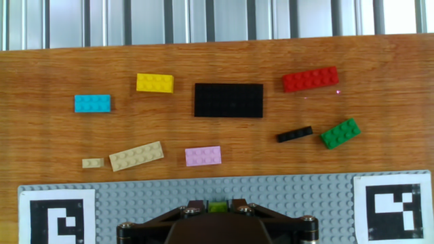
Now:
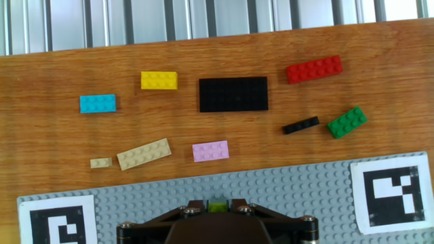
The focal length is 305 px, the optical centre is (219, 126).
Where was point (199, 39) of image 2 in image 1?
[197, 43]
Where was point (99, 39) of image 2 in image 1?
[97, 38]
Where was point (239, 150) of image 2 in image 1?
[231, 156]
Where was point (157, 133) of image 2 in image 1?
[151, 136]
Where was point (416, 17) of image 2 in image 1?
[414, 31]
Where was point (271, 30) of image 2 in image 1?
[269, 37]
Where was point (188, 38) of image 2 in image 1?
[186, 41]
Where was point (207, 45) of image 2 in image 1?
[204, 50]
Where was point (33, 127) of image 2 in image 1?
[27, 124]
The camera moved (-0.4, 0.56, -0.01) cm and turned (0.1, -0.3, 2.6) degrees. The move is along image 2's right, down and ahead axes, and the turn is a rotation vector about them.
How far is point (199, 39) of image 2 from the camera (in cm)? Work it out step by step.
Same point in image 1: (197, 43)
Lens distortion: small
Corrected for the turn = (197, 43) rotated by (-0.1, 0.3, -2.6) degrees = (195, 45)
Disparity in y = 45 - 39 = 6 px, too small to triangulate
Depth by eye ~ 29.4 cm
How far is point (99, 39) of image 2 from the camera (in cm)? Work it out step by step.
Same point in image 1: (97, 38)
Lens distortion: small
Corrected for the turn = (97, 38) rotated by (-0.1, 0.3, -2.6) degrees = (95, 44)
Disparity in y = 44 - 39 = 5 px, too small to triangulate
Depth by eye ~ 29.8 cm
